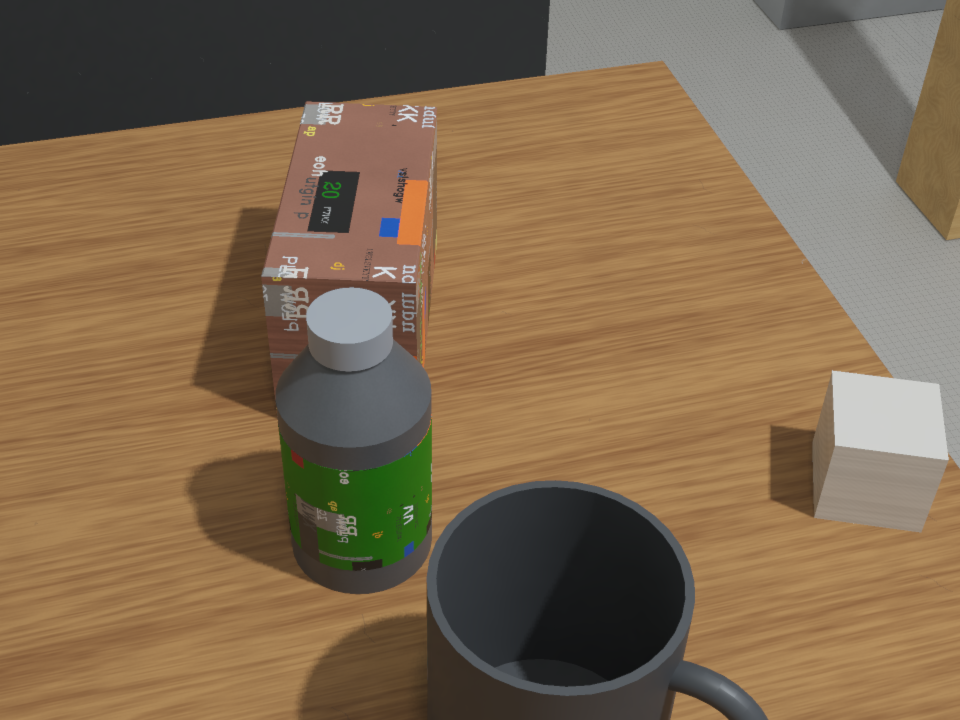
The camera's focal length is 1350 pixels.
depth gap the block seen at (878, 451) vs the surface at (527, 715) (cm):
14.2
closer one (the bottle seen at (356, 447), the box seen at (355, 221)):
bottle
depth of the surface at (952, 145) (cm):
179.0
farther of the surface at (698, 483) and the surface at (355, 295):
surface at (698, 483)
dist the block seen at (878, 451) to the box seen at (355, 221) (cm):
23.5
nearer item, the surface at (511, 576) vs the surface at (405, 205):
surface at (511, 576)
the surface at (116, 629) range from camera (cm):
51.8
